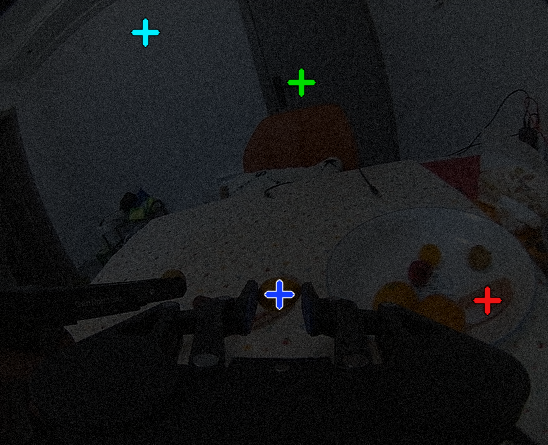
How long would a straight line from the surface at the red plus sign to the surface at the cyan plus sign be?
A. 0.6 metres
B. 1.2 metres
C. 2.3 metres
C.
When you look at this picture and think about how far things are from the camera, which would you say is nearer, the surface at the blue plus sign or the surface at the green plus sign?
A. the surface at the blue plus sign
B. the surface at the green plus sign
A.
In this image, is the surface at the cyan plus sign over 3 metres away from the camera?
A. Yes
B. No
B.
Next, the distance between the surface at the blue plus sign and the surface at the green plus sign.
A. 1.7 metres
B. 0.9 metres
A.
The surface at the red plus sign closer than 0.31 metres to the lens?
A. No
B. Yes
B.
